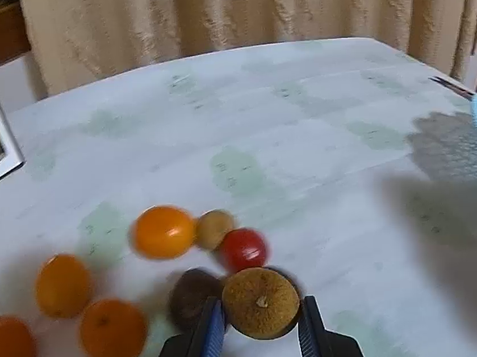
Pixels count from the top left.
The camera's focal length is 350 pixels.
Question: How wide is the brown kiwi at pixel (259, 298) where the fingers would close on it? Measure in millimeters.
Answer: About 26 mm, judging by the image.

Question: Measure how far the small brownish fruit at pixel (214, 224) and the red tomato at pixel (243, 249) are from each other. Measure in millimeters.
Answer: Just about 29 mm.

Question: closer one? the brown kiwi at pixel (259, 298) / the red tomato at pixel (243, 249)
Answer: The brown kiwi is closer to the camera.

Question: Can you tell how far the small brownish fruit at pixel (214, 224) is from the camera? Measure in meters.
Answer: It's roughly 0.227 m from the lens.

